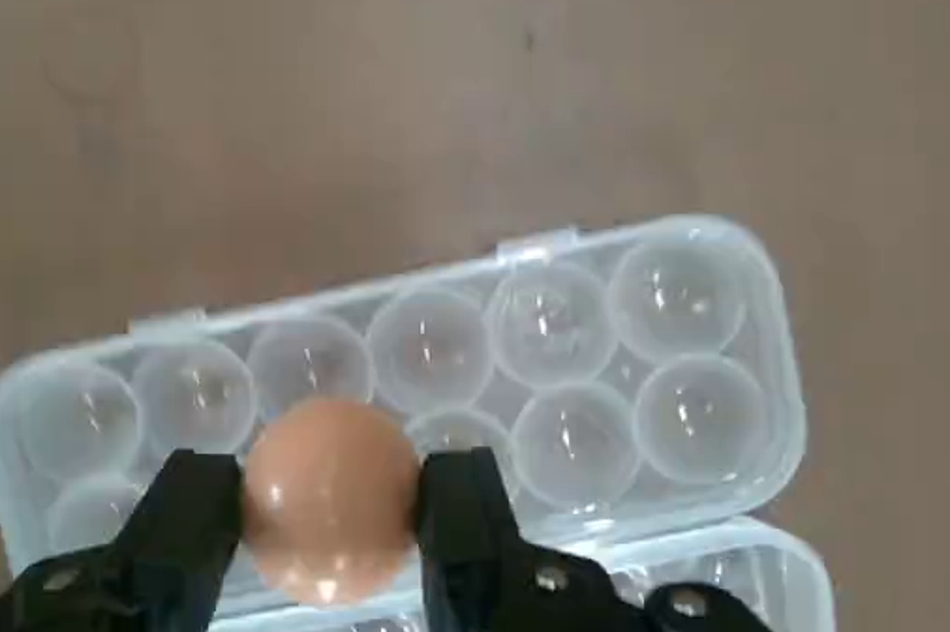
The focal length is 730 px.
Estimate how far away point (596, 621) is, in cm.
9.1
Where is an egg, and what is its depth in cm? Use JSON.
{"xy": [333, 467], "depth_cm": 12.7}
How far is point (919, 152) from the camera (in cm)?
29.3
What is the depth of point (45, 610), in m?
0.093
